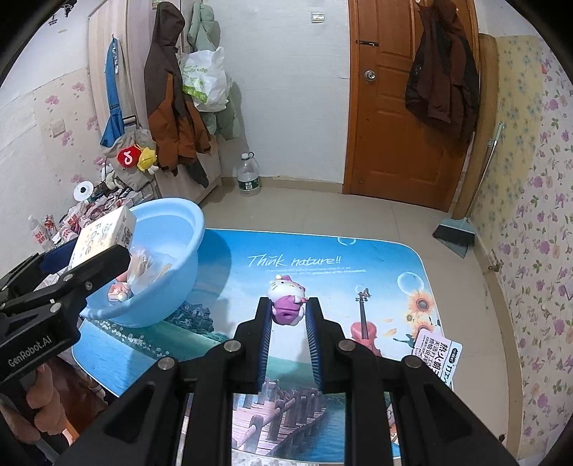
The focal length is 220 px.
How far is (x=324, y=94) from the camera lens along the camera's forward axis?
3.827 ft

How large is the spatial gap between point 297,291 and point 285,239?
0.286 meters

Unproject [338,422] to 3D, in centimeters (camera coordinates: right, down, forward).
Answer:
(5.5, 19.1, 17.6)

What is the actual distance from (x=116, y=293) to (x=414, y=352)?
453mm

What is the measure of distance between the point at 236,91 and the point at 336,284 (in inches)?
61.07

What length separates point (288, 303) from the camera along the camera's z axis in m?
0.121

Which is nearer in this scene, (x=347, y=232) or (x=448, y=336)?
(x=448, y=336)

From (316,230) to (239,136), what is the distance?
940mm

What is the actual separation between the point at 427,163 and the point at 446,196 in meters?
0.340

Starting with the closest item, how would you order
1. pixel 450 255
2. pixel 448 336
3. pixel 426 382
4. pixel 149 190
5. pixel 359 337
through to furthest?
1. pixel 426 382
2. pixel 359 337
3. pixel 448 336
4. pixel 149 190
5. pixel 450 255

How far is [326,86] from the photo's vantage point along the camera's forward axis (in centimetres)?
112.7

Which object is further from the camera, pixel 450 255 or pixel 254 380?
pixel 450 255

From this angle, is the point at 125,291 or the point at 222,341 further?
the point at 125,291

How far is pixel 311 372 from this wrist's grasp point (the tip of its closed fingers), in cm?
15.1

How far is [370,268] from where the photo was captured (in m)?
0.349

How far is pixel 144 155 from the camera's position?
805mm

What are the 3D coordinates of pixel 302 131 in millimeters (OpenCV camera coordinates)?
(105, -802, 1393)

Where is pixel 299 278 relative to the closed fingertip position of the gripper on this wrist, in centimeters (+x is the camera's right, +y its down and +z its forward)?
(1.7, 1.4, 21.0)

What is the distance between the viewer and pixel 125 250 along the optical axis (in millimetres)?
117

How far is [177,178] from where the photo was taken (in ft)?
3.907

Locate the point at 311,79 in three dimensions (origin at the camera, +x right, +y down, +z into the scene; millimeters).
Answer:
(157, -1075, 1112)

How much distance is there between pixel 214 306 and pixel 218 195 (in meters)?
1.540

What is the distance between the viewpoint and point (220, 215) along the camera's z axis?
149.0cm

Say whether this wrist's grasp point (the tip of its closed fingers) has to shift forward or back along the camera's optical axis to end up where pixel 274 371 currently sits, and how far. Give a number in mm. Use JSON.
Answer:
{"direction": "forward", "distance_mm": 99}

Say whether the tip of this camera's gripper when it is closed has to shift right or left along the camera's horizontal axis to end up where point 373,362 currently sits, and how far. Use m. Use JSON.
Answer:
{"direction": "right", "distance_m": 0.028}

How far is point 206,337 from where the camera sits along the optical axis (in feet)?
0.858

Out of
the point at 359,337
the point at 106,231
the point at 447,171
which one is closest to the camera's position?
the point at 106,231
